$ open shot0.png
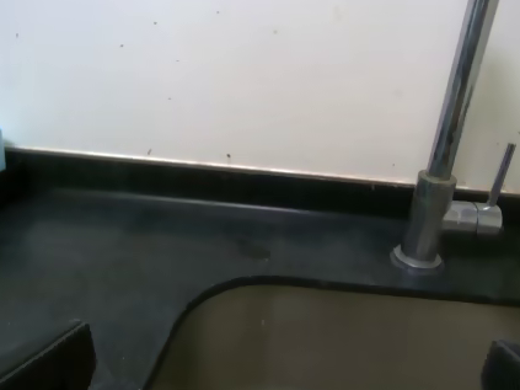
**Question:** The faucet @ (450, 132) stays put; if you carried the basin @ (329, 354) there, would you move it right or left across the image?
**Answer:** Right.

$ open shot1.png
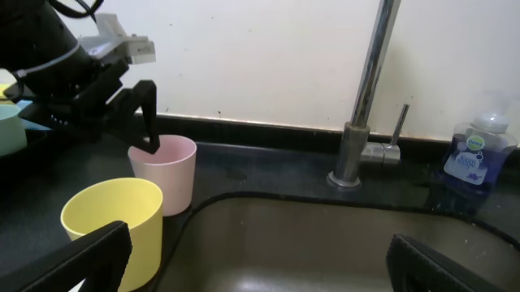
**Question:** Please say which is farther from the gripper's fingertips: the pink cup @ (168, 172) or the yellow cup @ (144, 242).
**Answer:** The pink cup.

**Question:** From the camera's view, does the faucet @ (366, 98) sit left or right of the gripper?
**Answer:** Right.

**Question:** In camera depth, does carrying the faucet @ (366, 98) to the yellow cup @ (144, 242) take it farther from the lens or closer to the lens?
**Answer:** Closer.

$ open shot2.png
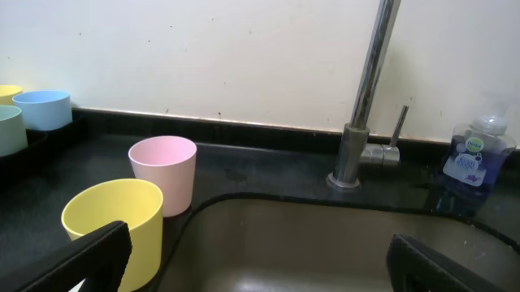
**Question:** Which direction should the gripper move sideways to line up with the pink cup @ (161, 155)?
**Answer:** Left.

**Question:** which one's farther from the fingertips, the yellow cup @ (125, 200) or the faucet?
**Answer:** The faucet.

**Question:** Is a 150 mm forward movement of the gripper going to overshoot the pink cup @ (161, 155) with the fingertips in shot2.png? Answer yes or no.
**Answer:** No.

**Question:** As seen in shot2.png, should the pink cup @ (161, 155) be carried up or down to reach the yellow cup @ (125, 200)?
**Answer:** Down.

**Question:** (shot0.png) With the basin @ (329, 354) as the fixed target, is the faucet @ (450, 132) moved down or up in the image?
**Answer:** Down.

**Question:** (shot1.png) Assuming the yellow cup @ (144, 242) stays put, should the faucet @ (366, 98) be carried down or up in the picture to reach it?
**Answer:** Down.

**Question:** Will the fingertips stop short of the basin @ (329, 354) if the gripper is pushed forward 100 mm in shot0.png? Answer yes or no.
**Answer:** Yes.

